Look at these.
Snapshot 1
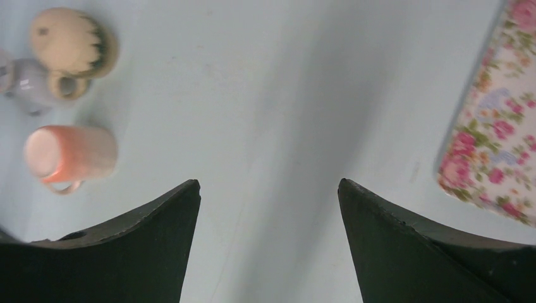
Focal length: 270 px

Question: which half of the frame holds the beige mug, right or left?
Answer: left

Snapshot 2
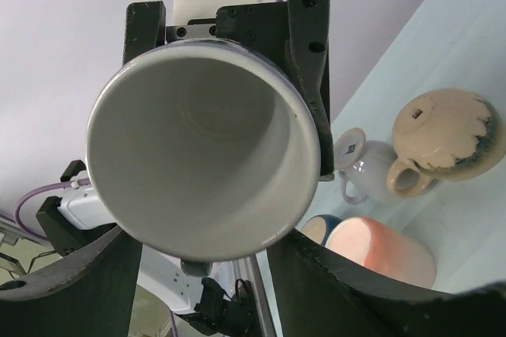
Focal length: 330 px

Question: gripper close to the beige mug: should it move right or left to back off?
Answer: left

